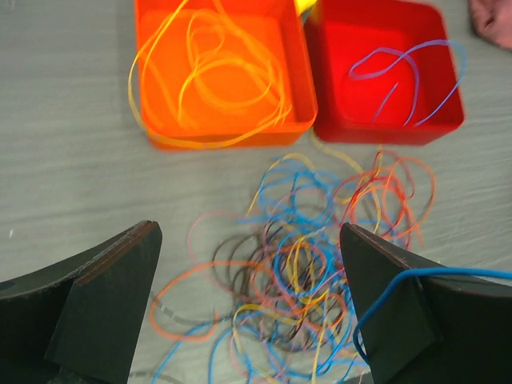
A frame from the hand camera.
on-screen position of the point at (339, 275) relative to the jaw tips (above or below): Below.
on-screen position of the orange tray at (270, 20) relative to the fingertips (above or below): Above.
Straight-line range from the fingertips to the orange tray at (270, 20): 37 centimetres.
